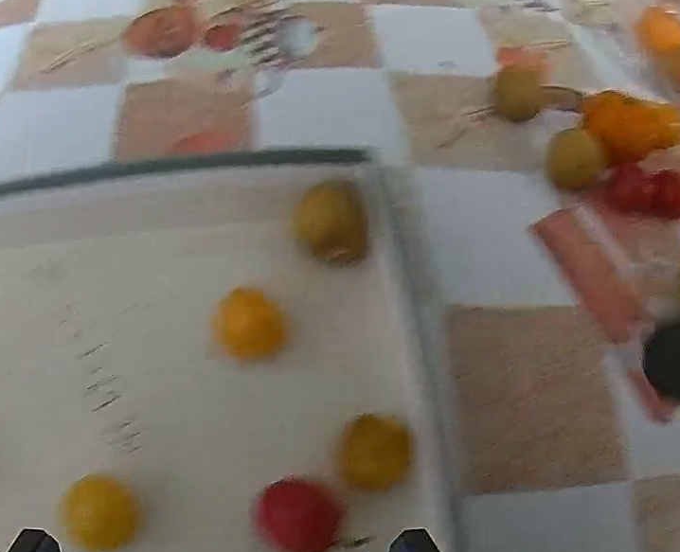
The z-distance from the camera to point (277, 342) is 6.9 in.
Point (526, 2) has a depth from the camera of 13.1 in.
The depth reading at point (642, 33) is 11.6 in.
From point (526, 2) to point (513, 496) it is 11.8 in.
